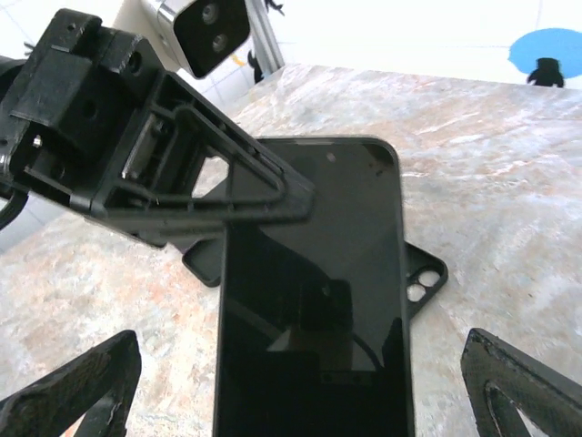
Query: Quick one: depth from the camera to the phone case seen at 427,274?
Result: about 29.3 centimeters
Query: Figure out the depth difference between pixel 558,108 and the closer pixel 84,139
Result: about 26.1 centimeters
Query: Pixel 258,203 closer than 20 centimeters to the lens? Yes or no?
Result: yes
